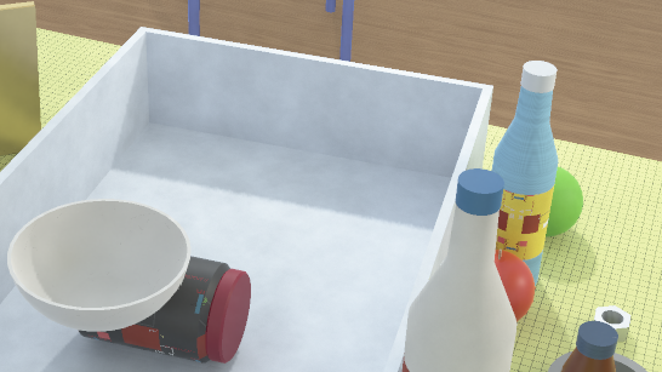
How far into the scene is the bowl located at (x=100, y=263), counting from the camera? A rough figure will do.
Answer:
1.03 m.
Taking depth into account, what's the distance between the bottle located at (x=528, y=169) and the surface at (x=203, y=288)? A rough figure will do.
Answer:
0.31 m.
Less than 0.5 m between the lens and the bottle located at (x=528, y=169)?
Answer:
No.
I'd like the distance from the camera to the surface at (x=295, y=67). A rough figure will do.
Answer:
1.31 m.
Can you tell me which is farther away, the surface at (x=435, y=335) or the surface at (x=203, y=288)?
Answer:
The surface at (x=203, y=288).
